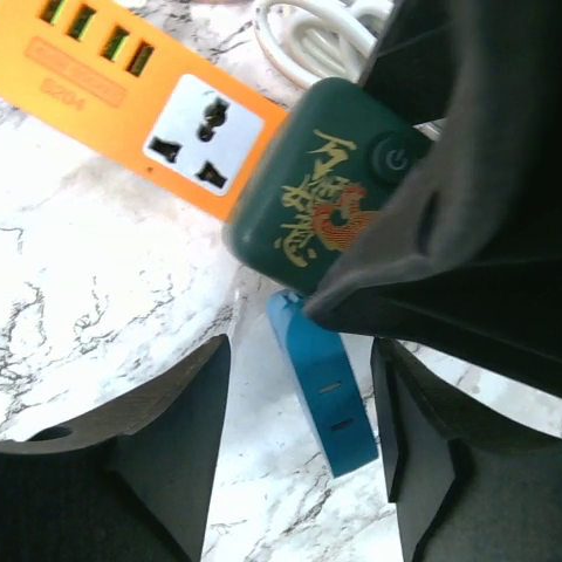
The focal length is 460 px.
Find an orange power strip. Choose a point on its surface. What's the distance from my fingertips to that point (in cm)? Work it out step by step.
Where the fingertips would meet: pixel (305, 344), depth ~ 14.9 cm
Orange power strip: pixel (83, 64), depth ~ 15.9 cm
Ahead = object depth - fingertip depth = 15.9 - 14.9 = 1.0 cm
Right of the fingertips ~ -7.8 cm
Down from the fingertips ~ -9.7 cm
Straight-line distance = sqrt(ahead**2 + right**2 + down**2) = sqrt(1.0**2 + (-7.8)**2 + (-9.7)**2) = 12.5 cm
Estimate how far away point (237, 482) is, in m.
0.217
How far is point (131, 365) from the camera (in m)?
0.206
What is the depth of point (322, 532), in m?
0.225
